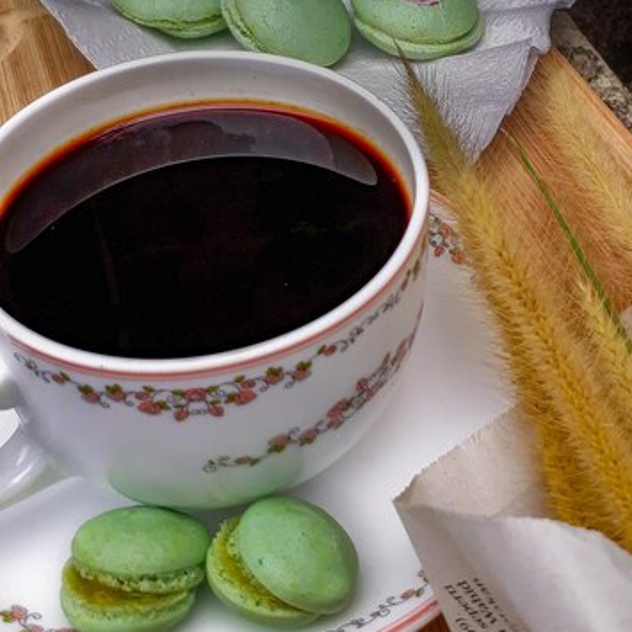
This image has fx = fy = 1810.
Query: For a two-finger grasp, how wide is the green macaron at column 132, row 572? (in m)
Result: 0.036 m
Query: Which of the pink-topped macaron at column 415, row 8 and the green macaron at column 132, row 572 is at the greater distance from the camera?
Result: the pink-topped macaron
